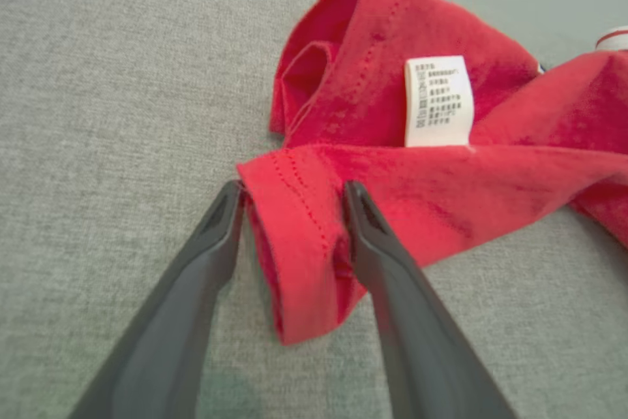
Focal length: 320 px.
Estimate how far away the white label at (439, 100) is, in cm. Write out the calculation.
True size ≈ 3.0 cm
Endpoints: (439, 57), (439, 145)
Size in the image = 145 - 57 = 88 px
Depth = focal length * true size / size in the image = 320 * 3.0 / 88 = 10.9 cm
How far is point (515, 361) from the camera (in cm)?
11.1
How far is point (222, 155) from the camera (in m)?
0.12
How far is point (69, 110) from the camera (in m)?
0.11
